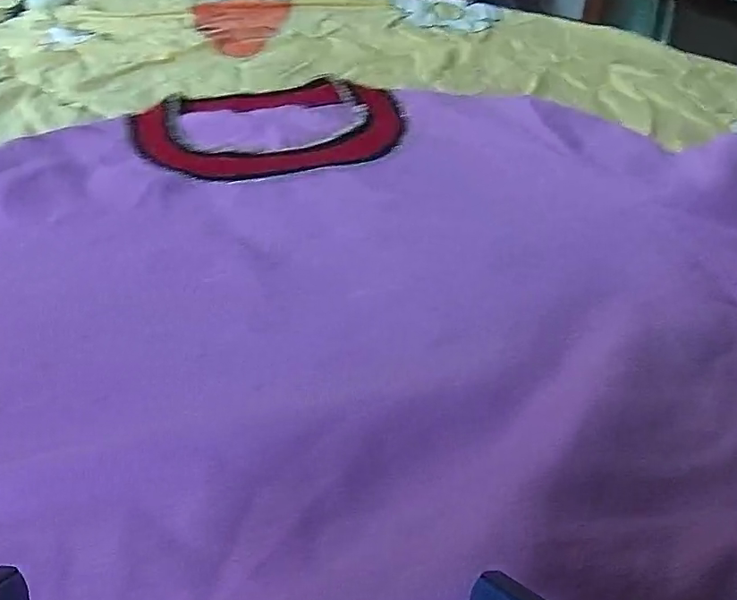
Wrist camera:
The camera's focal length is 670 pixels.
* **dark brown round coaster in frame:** False
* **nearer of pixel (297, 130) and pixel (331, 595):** Pixel (331, 595)
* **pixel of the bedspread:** (572, 59)
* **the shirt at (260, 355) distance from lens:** 25 cm
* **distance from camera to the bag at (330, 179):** Not found
